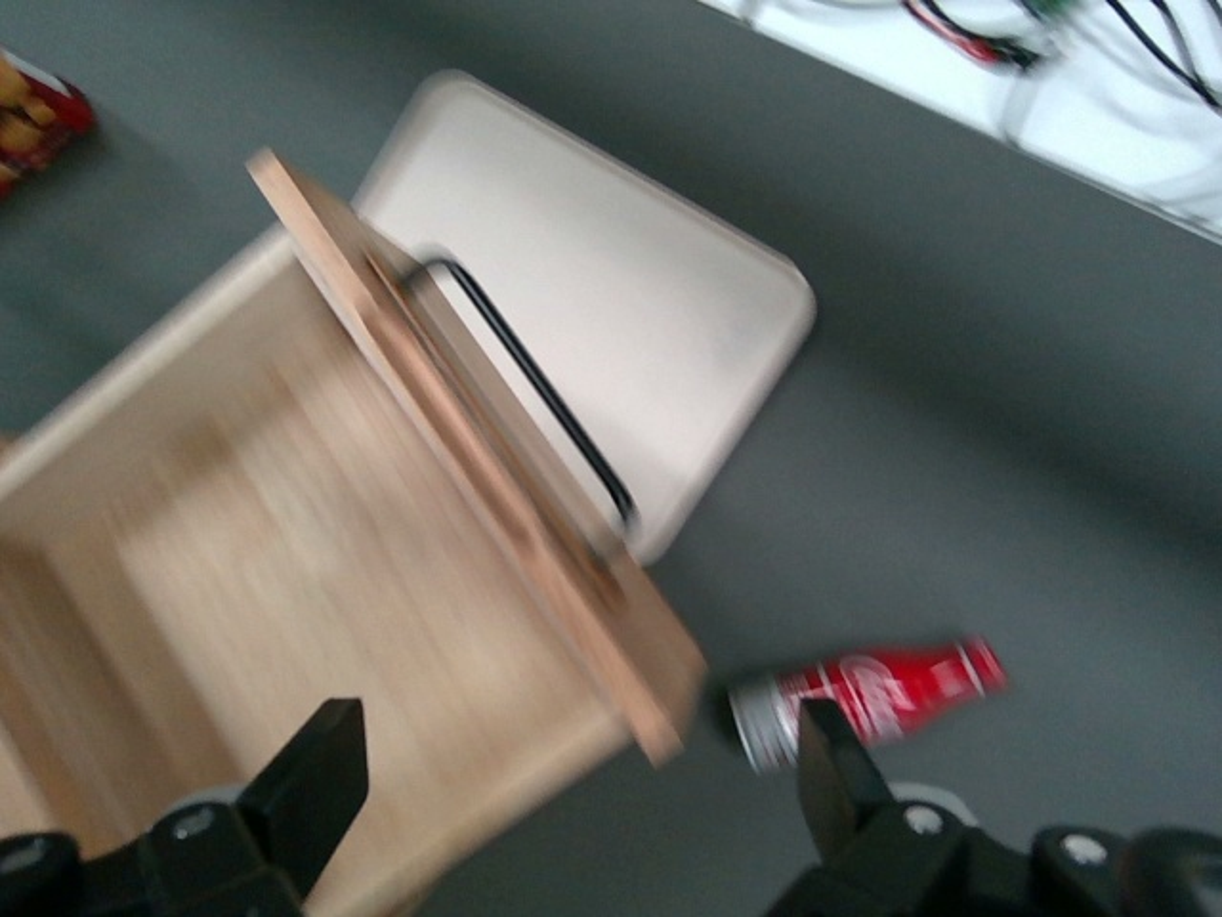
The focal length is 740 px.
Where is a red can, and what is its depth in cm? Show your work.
Position in the image: (869, 690)
Endpoints: (731, 731), (1000, 664)
Apparent size = √((1000 - 731)² + (731 - 664)²) = 277 px
Physical size ≈ 19.5 cm
Distance = focal length · physical size / apparent size = 740 · 19.5 / 277 = 52.1 cm
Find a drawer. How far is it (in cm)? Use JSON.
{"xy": [289, 575], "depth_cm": 37.3}
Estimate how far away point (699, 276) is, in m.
0.591
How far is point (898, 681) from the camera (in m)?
0.518
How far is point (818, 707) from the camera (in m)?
0.132
